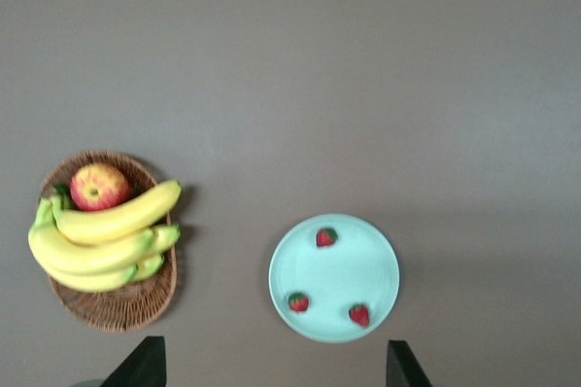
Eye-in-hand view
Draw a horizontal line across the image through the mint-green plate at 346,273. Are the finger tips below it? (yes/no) Yes
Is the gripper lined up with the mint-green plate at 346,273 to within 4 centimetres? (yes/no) No
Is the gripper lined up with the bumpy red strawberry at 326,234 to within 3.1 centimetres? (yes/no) No
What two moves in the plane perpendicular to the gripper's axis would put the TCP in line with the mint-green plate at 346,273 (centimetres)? right by 8.2 and down by 6.1
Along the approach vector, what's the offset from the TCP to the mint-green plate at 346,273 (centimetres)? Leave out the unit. 42.5
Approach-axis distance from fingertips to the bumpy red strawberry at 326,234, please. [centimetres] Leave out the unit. 39.7
